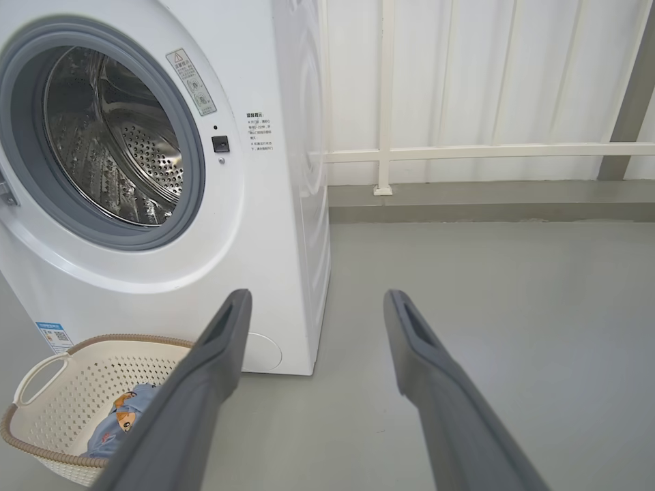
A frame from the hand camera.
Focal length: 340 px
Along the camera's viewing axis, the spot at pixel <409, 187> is 1343 millimetres out.
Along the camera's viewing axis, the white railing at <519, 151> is 1171 millimetres out.
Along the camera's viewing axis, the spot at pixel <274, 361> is 615 millimetres out.
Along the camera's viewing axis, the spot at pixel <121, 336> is 582 millimetres out.
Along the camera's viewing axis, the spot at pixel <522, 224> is 1183 millimetres out.
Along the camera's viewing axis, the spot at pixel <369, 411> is 580 millimetres out.
